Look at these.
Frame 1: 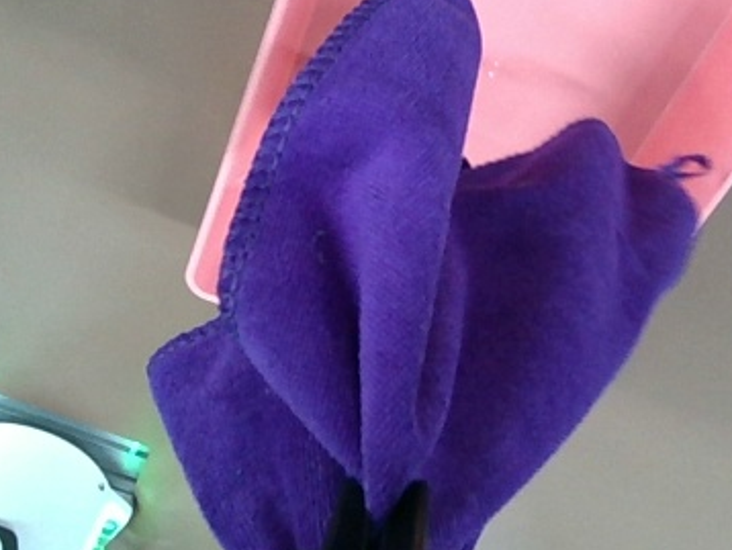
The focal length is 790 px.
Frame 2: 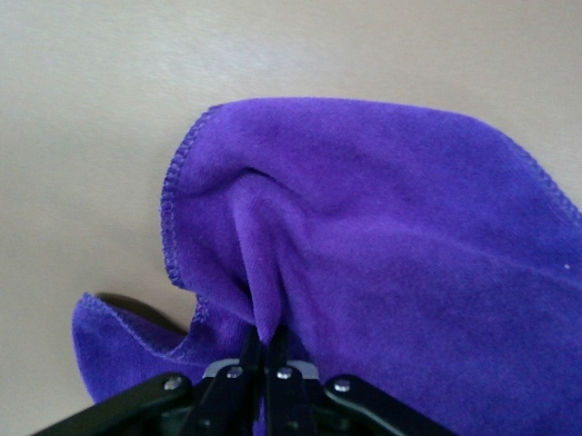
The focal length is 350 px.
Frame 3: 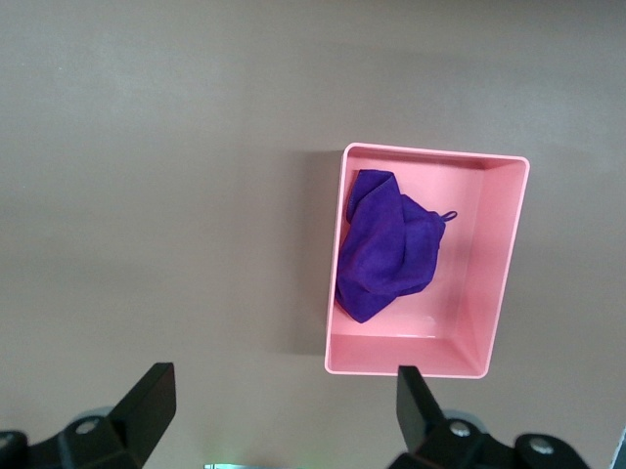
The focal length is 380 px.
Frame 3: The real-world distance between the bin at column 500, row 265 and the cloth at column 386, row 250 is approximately 6 in.
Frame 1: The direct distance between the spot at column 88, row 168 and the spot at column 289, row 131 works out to 16 in.
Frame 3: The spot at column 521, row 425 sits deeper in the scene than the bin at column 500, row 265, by 6 in.
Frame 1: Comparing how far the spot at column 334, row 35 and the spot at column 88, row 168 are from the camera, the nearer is the spot at column 334, row 35.
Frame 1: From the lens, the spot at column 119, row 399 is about 26 in away.
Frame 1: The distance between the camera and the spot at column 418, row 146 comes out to 6 in.
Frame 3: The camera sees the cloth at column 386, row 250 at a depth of 22 in.
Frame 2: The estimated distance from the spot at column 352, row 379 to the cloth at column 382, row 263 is 2 in.
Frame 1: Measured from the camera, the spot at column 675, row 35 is 17 in away.
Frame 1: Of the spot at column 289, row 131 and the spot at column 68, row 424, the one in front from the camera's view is the spot at column 289, row 131.
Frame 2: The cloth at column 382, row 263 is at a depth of 5 in.
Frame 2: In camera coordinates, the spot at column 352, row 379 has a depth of 4 in.
